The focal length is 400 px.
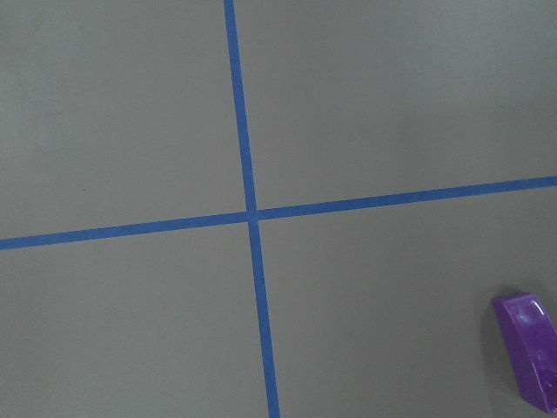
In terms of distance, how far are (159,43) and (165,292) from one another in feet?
0.808

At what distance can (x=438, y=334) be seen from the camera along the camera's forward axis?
378 mm

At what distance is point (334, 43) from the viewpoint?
0.407 m

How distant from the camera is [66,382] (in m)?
0.371

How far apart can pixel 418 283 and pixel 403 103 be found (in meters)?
0.176

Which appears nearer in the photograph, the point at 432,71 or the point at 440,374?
the point at 440,374

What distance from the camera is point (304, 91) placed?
1.316 ft

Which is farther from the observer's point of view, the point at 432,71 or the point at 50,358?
the point at 432,71

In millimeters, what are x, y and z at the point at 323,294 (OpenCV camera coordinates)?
(42, 78, 381)

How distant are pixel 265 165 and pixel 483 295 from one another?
0.240 metres

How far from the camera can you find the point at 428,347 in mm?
376

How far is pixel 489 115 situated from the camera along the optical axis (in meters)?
0.400

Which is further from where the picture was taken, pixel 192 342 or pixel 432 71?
pixel 432 71

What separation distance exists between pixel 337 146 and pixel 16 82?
32.5 centimetres

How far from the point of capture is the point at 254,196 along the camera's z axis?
39.0cm

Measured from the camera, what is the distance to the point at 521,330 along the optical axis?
348 mm

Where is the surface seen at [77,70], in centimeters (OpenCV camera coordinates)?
(-20.0, -14.1, 40.2)

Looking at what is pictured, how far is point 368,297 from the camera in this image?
0.381 m

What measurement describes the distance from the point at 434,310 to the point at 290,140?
0.212 meters

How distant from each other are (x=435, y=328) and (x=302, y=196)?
17.6 cm

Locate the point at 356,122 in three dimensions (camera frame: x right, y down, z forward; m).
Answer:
(0.076, -0.088, 0.398)
